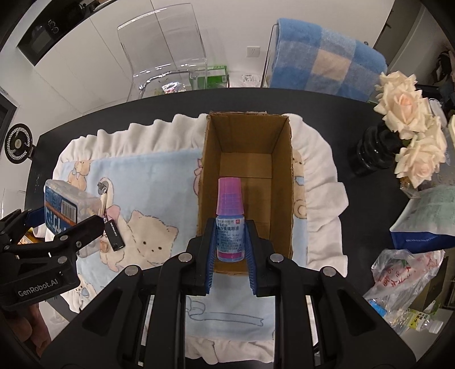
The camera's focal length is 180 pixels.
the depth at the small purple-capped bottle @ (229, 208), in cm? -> Its depth is about 11.5 cm.
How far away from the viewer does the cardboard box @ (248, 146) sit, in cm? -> I'd estimate 30.9 cm.
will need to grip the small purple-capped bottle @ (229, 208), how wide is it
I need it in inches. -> It's about 0.7 in across.
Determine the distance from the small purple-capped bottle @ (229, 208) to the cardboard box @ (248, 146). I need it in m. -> Somewhere around 0.213 m.
